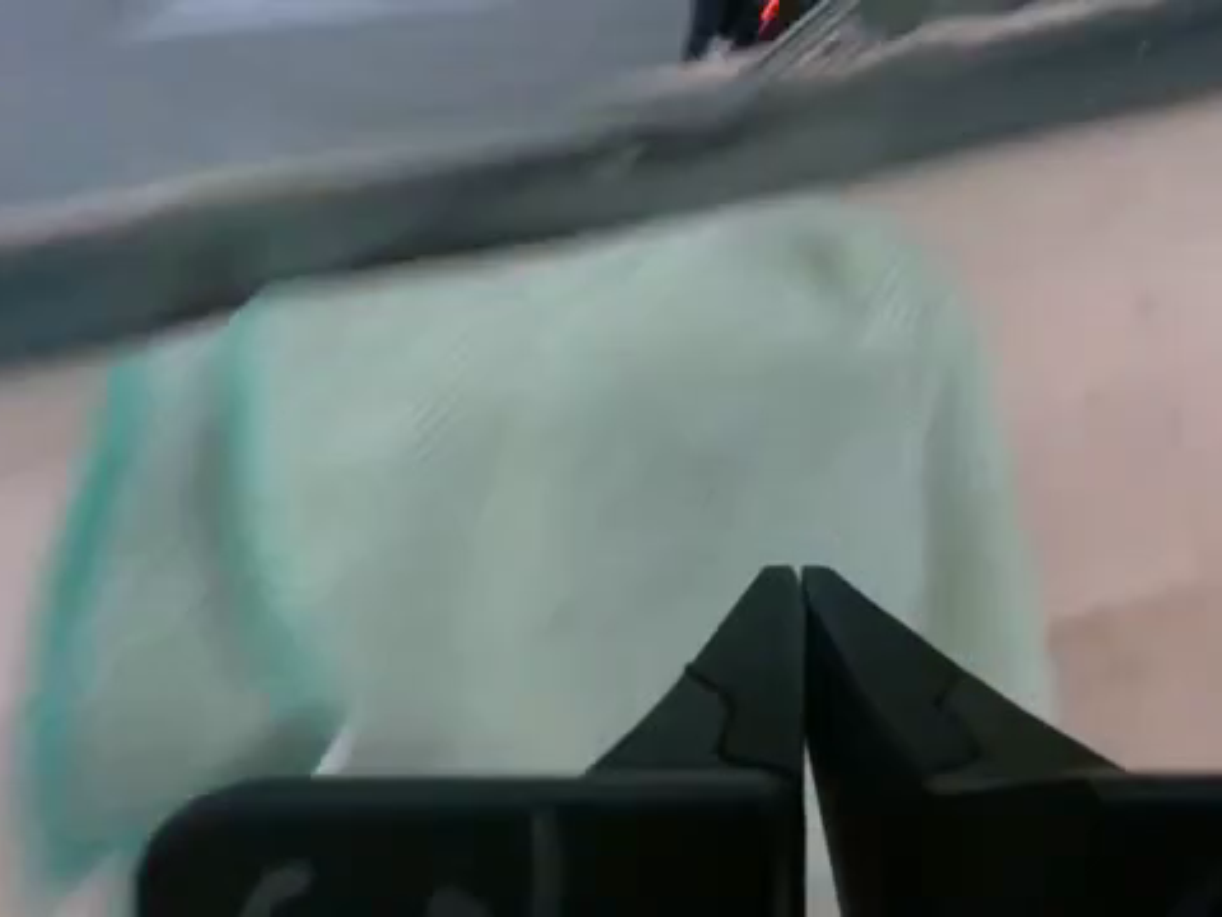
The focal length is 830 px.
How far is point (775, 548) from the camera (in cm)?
17.0
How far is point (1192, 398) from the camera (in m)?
0.190
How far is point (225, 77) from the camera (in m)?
0.155
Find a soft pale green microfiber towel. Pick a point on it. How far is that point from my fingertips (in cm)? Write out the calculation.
Where the fingertips would meet: at (800, 610), depth ≈ 11.0 cm
Soft pale green microfiber towel: at (454, 480), depth ≈ 16.1 cm
Ahead = object depth − fingertip depth = 16.1 − 11.0 = 5.1 cm
Right of the fingertips ≈ -6.3 cm
Down from the fingertips ≈ -1.6 cm
Distance = √(ahead² + right² + down²) = √(5.1² + (-6.3)² + (-1.6)²) = 8.3 cm
